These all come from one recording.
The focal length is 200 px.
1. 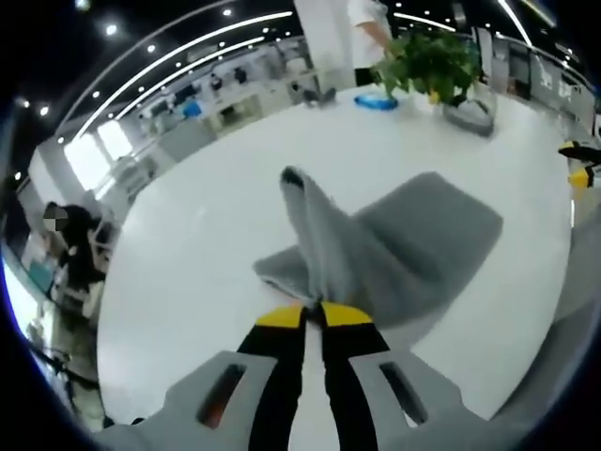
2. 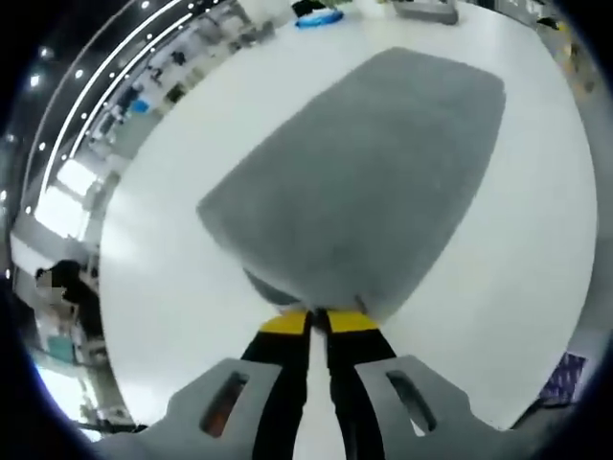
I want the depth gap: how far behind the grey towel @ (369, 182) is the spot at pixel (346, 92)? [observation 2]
The gap is 0.046 m.
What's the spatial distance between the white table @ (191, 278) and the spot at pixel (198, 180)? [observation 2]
0.148 m or so.
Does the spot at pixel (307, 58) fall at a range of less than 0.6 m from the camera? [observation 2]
Yes.
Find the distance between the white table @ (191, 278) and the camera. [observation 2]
I'd say 0.197 m.
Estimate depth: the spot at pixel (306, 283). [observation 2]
Approximately 0.134 m.
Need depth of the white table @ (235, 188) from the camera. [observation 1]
Looks like 0.479 m.
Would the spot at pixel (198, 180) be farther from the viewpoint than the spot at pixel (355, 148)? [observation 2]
Yes.
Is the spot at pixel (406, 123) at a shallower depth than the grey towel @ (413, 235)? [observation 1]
No.
